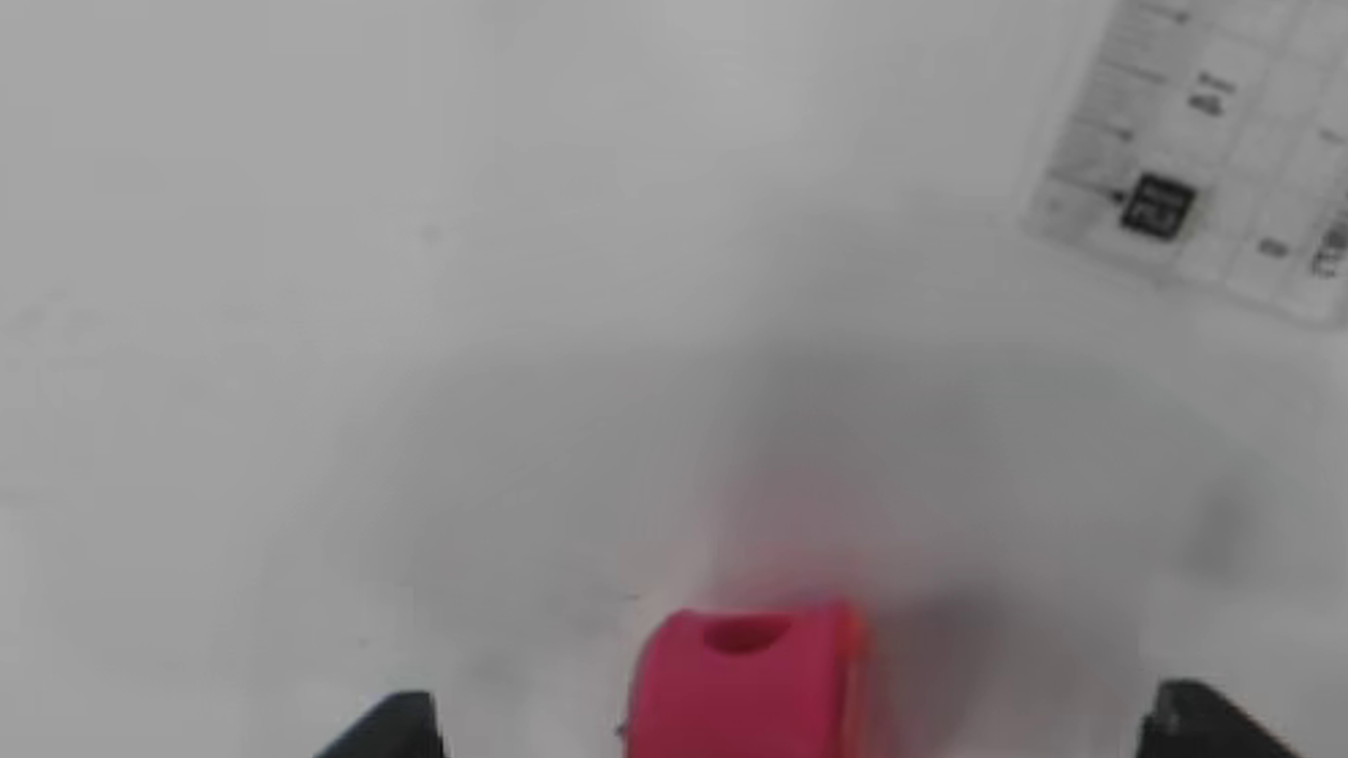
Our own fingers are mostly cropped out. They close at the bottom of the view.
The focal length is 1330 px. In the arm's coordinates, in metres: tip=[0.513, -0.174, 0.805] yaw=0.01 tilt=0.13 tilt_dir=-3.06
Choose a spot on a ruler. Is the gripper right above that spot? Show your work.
Ruler: at (1330, 1)
Spot straight below the gripper: (782, 725)
Offset right in the picture ≈ 0.042 m
Offset up in the picture ≈ 0.061 m
Picture right, in the arm's axes = (cos(yaw), sin(yaw)) = (cos(0.01), sin(0.01)) = (1.000, 0.010)
Picture up, in the arm's axes = (-sin(yaw), cos(yaw)) = (-0.010, 1.000)
Move = offset right × picture right + offset up × picture up = 0.042 × (1.000, 0.010) + 0.061 × (-0.010, 1.000) = (0.041, 0.061) m
Goal = tip + move = (0.513, -0.174) + (0.041, 0.061) = (0.554, -0.113) m
Distance to move = √(0.041² + 0.061²) = 0.073 m
Lined up (within 0.02 m)? 0.073 ≥ 0.02, so no
